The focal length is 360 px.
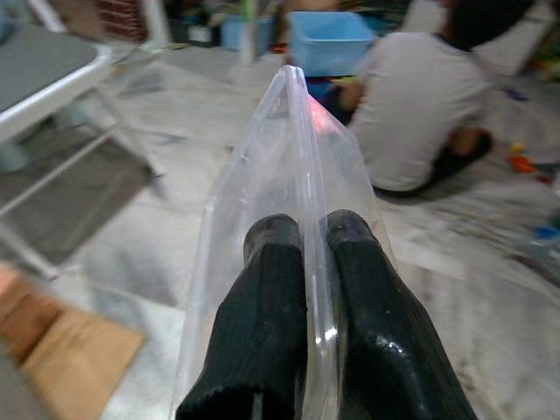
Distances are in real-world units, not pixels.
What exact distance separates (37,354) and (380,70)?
1.044 metres

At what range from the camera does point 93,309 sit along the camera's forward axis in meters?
0.839

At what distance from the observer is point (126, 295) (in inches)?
34.00

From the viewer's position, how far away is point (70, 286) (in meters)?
0.866

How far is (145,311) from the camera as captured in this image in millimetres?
845

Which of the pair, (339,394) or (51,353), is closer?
(339,394)

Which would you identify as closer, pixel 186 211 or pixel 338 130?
pixel 338 130

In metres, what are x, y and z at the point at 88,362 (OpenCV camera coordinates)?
(-0.419, 0.340, 0.770)

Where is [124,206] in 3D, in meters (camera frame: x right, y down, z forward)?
(-0.449, 0.000, 1.019)

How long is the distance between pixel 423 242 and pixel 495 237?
0.779ft

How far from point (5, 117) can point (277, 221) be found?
745mm

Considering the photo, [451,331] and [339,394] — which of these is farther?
[451,331]

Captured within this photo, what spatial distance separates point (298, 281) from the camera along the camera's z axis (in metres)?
0.067

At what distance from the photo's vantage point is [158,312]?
0.846 m

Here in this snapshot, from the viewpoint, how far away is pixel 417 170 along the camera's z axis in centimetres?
100.4

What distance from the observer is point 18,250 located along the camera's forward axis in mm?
809

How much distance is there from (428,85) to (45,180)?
0.960 metres
